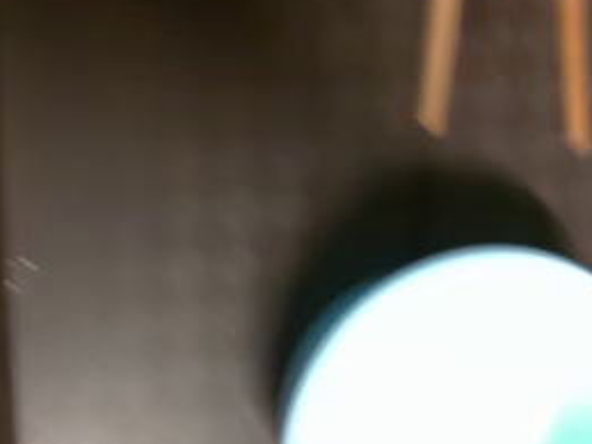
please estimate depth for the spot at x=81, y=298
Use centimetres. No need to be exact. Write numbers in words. Twenty-three centimetres
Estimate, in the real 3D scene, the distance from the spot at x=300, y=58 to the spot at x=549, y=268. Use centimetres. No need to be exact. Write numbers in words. Ten centimetres
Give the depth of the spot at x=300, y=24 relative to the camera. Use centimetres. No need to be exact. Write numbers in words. Twenty-four centimetres
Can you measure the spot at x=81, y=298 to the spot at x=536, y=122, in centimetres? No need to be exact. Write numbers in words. Sixteen centimetres
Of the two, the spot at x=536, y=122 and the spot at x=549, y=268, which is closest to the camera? The spot at x=549, y=268
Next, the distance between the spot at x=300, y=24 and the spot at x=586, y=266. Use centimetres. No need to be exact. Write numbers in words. Thirteen centimetres
